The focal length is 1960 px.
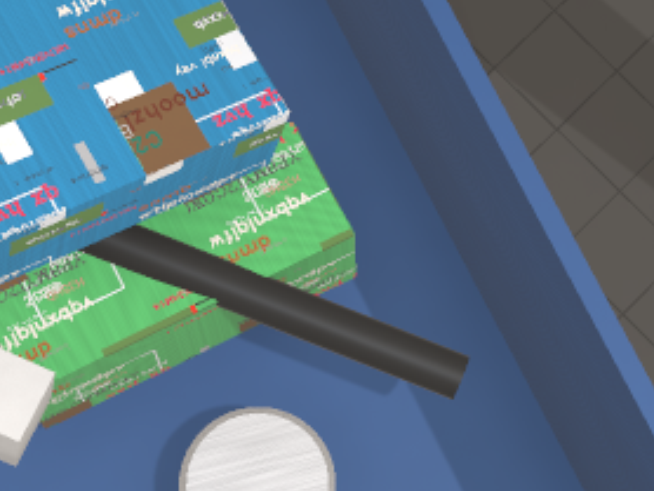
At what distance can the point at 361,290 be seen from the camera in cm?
113.1

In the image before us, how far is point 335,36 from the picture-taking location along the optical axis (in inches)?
45.68

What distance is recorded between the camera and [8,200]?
0.963m

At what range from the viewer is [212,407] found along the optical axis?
1.114m

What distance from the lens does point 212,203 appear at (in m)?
1.061

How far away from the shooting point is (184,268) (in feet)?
3.411

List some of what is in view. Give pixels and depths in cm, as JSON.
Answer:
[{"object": "box", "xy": [34, 95], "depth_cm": 98.8}, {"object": "can", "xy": [257, 485], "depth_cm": 107.2}]

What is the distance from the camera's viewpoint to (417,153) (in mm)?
1119

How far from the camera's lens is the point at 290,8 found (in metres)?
1.162
